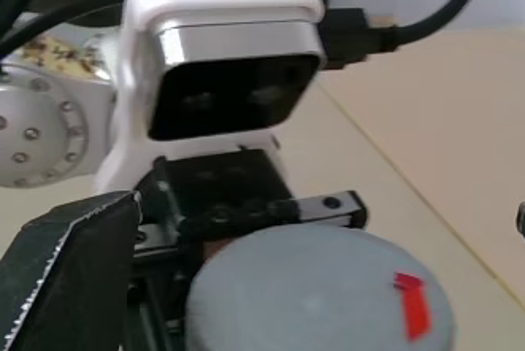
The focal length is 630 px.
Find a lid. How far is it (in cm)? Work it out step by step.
Pixel: (316, 323)
Opposite edges: (187, 333), (452, 333)
Span in the image = 452 - 187 = 265 px
True span ~ 4.9 cm
Distance = focal length * true span / span in the image = 630 * 4.9 / 265 = 11.6 cm
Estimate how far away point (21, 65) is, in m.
0.226
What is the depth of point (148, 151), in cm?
18.4
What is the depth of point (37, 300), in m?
0.064
